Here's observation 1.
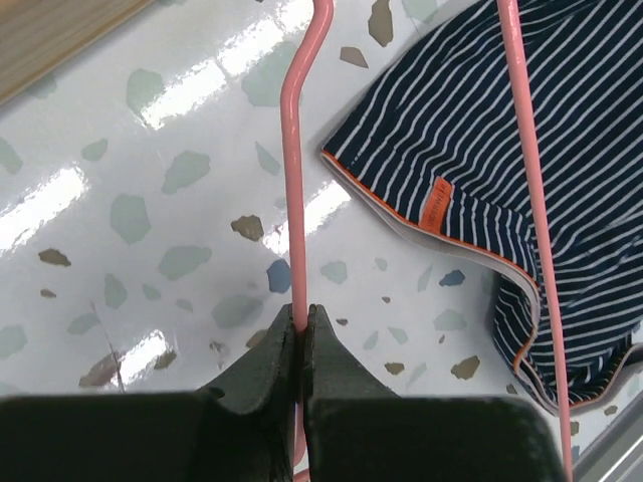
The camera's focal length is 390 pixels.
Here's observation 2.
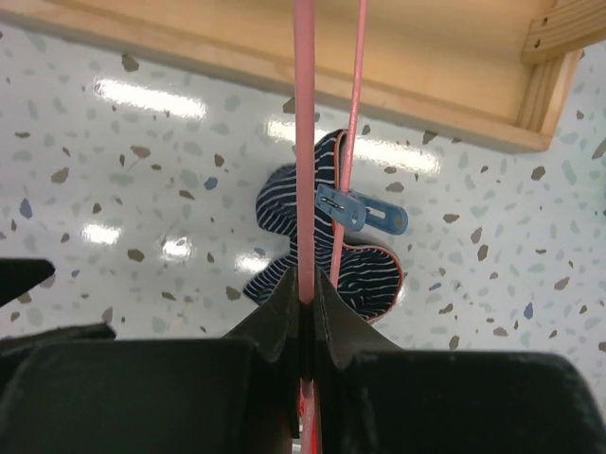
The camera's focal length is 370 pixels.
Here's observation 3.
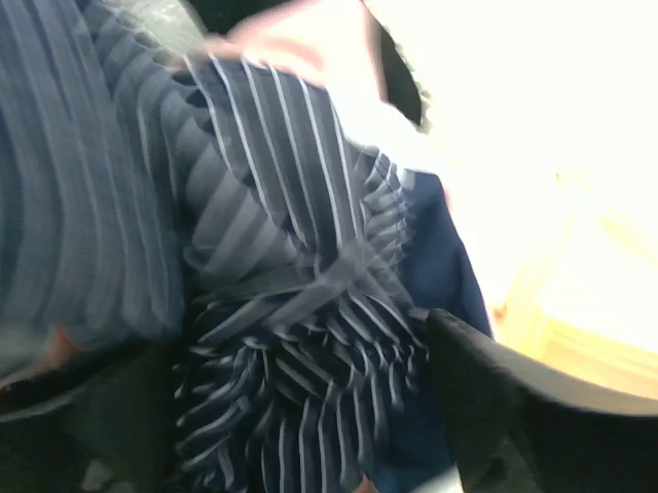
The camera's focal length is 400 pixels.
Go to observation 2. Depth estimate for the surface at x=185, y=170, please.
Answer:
40.3 cm
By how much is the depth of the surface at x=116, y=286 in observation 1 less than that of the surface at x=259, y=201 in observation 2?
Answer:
24.4 cm
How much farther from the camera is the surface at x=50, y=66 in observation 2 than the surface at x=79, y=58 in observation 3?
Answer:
27.3 cm
